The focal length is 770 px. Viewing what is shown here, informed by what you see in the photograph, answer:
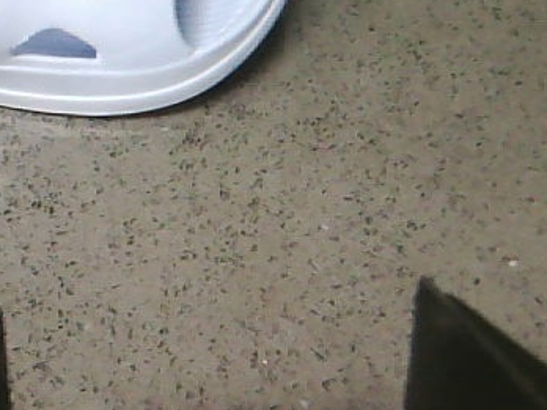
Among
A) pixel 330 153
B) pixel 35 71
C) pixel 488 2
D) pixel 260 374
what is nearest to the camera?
pixel 260 374

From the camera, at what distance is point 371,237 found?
0.282m

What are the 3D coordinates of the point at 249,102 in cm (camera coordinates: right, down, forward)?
(-1.0, -4.0, 30.5)

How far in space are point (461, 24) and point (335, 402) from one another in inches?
6.65

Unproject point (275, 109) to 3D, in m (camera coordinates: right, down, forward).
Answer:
(0.001, -0.038, 0.305)

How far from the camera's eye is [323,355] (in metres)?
0.261

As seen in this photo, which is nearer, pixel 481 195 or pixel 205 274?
pixel 205 274

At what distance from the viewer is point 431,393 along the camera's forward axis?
0.364 feet

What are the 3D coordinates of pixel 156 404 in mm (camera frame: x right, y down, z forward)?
(-37, 63, 249)

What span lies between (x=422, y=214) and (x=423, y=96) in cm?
5.2

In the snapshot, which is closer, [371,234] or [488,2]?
[371,234]

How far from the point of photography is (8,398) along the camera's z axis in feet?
0.378

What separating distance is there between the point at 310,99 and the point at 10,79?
0.383 ft

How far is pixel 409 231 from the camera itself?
0.284 meters

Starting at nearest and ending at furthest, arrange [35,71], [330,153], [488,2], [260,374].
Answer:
[260,374] → [35,71] → [330,153] → [488,2]

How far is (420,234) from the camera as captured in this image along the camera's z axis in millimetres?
284

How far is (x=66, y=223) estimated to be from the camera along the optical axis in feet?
0.900

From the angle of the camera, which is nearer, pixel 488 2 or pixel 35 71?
pixel 35 71

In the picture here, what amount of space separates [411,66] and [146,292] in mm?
142

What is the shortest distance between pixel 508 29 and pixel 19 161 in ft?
0.678

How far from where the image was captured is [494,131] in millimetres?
307

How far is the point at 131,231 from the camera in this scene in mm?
275
